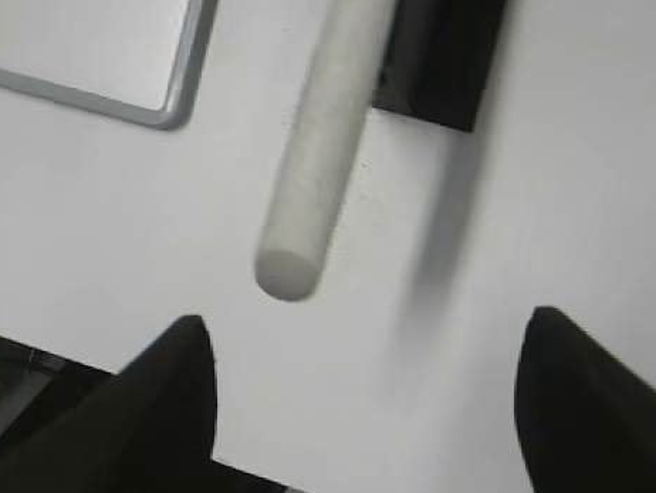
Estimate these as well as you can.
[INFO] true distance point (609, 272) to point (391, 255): 100 mm
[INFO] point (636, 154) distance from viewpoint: 307 mm
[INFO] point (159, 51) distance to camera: 337 mm
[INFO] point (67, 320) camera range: 356 mm
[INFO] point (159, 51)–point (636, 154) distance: 228 mm
